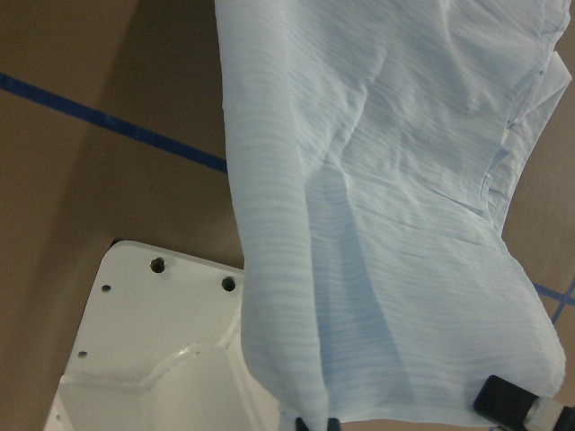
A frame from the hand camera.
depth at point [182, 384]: 32.8 cm.
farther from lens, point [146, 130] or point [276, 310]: Point [146, 130].
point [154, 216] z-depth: 32.3 cm.
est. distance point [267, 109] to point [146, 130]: 15.2 cm.
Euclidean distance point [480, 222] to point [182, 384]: 29.7 cm.
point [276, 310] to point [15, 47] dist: 24.8 cm.
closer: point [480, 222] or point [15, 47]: Point [15, 47].
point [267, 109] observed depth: 18.5 cm.
